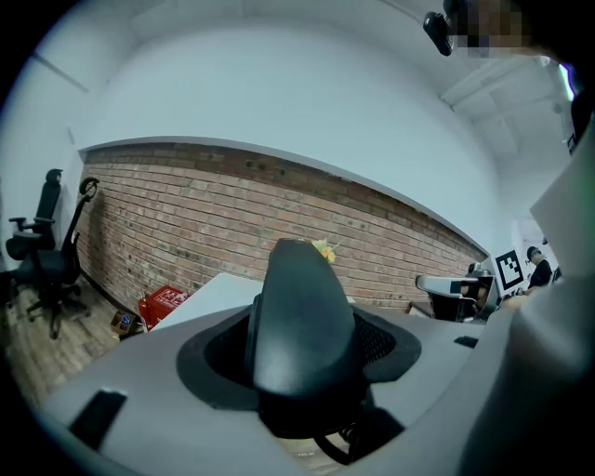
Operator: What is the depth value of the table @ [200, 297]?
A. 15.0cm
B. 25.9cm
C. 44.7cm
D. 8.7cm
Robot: C
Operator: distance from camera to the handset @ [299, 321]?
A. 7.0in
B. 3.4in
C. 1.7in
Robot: B
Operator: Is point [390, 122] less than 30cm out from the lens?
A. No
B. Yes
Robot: A
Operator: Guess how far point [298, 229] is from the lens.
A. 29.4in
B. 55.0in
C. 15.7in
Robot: A
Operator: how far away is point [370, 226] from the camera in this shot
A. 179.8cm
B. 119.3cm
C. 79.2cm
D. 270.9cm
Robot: C
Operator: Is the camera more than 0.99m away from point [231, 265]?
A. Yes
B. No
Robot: B
